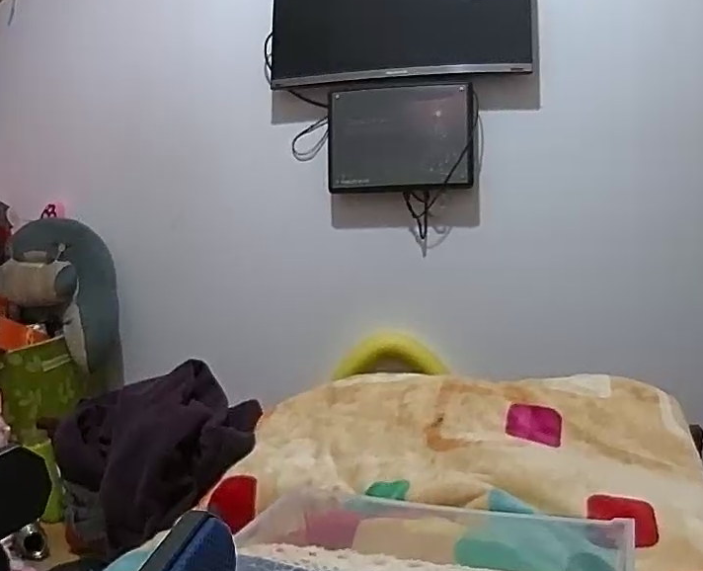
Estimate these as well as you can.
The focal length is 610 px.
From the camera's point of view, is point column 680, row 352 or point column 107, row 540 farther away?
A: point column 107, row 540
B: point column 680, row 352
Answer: B: point column 680, row 352
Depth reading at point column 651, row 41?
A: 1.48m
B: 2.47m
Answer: A: 1.48m
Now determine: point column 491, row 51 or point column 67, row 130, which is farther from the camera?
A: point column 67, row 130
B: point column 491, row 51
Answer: A: point column 67, row 130
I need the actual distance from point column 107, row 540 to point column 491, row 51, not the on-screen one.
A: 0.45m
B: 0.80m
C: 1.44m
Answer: C: 1.44m
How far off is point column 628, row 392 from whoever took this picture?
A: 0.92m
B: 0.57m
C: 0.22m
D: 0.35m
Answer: A: 0.92m
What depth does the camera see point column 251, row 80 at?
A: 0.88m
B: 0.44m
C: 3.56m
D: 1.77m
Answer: D: 1.77m
